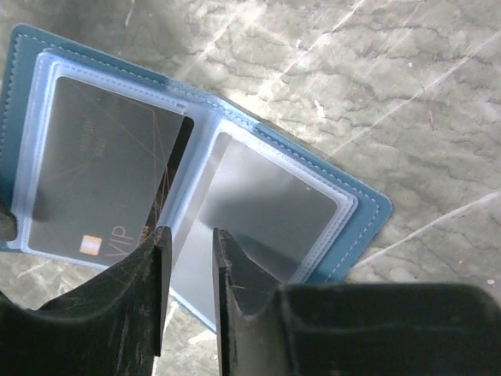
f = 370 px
<question>Does the gripper's current heading pass within 0.7 inches of the black credit card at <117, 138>? (Y/N)</question>
<answer>N</answer>
<question>Which lateral direction should the card holder at <99, 119> be displaced in so that it is horizontally centred in the frame, the camera remaining stationary?</question>
<answer>Right</answer>
<question>Quick check: if the gripper pushes 0.68 inches straight ahead, do the fingertips go beyond the black credit card? (Y/N)</question>
<answer>N</answer>
